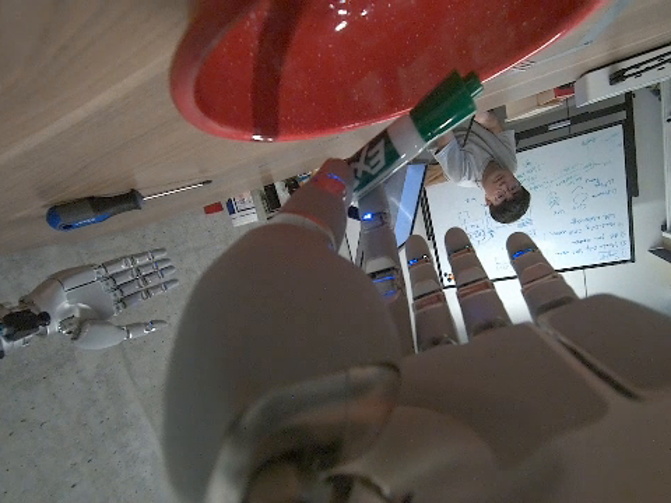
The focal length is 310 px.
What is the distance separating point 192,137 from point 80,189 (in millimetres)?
196

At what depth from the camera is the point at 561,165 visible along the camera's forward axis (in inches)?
71.72

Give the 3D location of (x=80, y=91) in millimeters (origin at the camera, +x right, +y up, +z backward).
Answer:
(-148, 86, -201)

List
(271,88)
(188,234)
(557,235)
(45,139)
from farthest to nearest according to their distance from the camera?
1. (557,235)
2. (188,234)
3. (45,139)
4. (271,88)

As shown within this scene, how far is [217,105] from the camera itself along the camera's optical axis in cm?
13.7

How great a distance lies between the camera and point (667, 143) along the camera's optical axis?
5.347 feet

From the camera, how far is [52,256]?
964 mm

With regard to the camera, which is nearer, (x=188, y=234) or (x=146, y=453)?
(x=146, y=453)

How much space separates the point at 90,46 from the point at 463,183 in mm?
1721

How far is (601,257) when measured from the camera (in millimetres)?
1825

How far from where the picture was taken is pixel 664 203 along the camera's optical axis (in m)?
1.78

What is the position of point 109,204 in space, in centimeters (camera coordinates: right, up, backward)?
(-32.1, 6.0, -48.2)

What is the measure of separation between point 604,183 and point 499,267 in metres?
0.75

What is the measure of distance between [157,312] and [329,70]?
122.3 cm

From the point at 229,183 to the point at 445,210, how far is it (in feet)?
5.82

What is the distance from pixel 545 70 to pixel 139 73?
1.646ft

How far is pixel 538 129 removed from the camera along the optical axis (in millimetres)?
1832

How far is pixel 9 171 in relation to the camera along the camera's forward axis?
30.2cm

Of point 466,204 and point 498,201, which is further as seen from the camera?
point 466,204

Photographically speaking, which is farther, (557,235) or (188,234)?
(557,235)

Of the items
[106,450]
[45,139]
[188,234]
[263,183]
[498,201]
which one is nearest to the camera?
[45,139]

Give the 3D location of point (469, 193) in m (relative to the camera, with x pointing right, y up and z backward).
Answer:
(0.925, 0.365, -2.070)

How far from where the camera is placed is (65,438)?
0.89 meters
